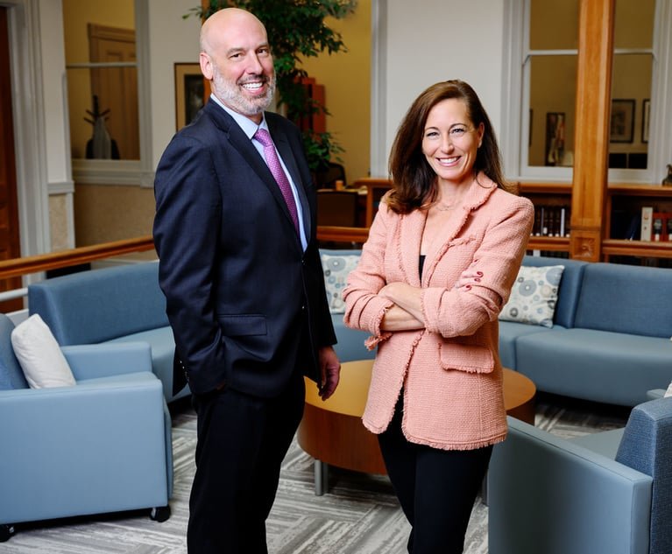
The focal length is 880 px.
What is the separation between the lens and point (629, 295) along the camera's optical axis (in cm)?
523

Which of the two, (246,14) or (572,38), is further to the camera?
(572,38)

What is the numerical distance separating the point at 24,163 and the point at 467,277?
649 centimetres

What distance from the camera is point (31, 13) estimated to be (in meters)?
7.57

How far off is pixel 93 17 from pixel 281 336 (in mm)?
7961

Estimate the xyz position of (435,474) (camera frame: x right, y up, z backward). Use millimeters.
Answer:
(232, -465, -2070)

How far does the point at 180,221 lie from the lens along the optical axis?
2.11 metres

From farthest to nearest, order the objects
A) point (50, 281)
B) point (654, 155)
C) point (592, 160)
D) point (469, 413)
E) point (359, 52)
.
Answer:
point (359, 52) > point (654, 155) > point (592, 160) > point (50, 281) > point (469, 413)

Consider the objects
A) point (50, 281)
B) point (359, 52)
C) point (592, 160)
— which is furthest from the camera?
point (359, 52)

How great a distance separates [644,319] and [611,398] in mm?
632

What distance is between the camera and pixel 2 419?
3406 millimetres

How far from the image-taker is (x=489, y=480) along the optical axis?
2982 mm

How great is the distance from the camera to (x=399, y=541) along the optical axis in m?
3.45

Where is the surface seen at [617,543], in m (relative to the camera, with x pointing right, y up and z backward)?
(0.77, -0.73, -2.40)

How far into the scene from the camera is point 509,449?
281 cm

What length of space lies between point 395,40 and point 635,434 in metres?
5.65

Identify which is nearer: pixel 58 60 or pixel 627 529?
pixel 627 529

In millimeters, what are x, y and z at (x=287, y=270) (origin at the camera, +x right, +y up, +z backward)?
(-123, 16, -2254)

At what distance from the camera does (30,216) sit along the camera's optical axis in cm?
781

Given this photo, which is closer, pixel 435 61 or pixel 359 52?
pixel 435 61

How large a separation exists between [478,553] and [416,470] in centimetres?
137

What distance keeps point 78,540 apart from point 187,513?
0.45 m

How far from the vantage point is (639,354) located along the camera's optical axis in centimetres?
470
